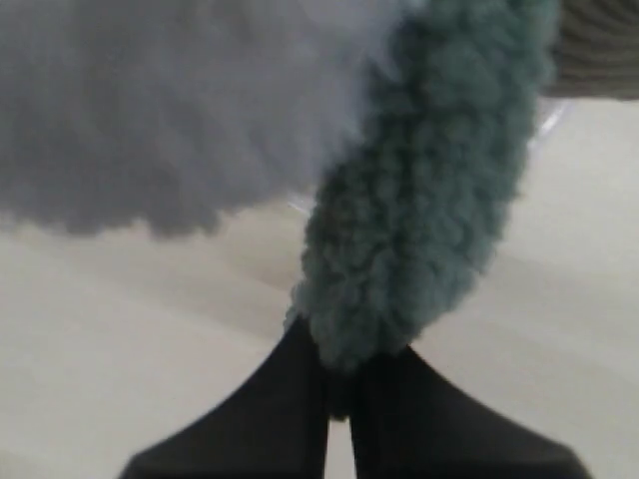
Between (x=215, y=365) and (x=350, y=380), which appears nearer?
(x=350, y=380)

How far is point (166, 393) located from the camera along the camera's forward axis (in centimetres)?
24.4

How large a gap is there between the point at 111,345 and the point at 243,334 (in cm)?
6.5

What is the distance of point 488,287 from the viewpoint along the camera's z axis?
22.0 cm

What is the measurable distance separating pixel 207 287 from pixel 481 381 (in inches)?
5.35

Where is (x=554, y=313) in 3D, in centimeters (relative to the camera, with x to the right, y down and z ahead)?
(10.5, 4.2, 22.1)

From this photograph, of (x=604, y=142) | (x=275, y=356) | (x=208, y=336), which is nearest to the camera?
(x=275, y=356)

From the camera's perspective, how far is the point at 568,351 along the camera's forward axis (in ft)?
0.74

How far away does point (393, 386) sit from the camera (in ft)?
0.25

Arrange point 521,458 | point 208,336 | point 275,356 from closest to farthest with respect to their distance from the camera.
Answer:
point 521,458 → point 275,356 → point 208,336

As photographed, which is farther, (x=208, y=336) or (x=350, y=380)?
(x=208, y=336)

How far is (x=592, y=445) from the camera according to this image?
0.24 metres

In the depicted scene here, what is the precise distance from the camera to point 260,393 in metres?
0.07

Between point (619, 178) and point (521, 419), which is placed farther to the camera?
point (521, 419)

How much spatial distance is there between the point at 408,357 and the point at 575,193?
0.507 ft

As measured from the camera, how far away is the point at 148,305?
23.1cm

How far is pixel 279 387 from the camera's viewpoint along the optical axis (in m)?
0.08

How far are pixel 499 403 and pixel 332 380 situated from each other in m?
0.17

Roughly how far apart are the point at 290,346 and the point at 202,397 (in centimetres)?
17.3

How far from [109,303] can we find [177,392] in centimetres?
5.5

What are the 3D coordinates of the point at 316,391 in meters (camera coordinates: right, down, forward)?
(-0.001, 0.028, 0.079)

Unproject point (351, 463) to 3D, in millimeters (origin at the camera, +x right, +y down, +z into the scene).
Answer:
(17, 124, 252)

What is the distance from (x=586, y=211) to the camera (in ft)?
0.68
